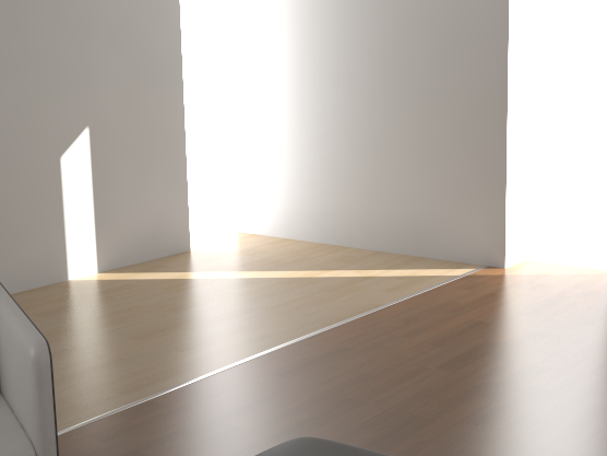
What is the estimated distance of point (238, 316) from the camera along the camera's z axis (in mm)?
5151

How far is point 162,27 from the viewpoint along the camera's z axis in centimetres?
645

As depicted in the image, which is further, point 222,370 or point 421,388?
point 222,370

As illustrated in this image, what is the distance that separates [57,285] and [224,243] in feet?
4.94

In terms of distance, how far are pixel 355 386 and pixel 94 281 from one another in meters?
2.49

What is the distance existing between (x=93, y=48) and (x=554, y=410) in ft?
12.2

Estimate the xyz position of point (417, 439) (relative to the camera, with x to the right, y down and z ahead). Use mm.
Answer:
(413, 762, 3496)

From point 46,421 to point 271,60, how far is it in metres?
4.83

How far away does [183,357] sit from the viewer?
14.8 ft

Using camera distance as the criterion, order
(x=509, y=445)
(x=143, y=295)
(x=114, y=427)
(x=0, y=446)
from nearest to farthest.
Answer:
(x=0, y=446) → (x=509, y=445) → (x=114, y=427) → (x=143, y=295)

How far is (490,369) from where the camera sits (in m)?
4.22

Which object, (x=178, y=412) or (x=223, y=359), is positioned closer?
(x=178, y=412)

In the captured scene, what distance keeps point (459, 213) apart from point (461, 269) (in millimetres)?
385

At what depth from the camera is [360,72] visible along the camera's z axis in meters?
6.56

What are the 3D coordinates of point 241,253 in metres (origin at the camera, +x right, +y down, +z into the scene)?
(-0.43, 0.17, 6.74)

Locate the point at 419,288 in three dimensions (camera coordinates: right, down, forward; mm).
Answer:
(681, 352, 5655)

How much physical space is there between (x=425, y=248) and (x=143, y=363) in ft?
8.51

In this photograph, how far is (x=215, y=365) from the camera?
437 centimetres

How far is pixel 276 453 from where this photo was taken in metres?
2.58

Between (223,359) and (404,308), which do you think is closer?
(223,359)

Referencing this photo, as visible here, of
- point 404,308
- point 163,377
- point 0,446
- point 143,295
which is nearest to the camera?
point 0,446

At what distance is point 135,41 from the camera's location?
6.29 meters

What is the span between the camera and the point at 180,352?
457cm
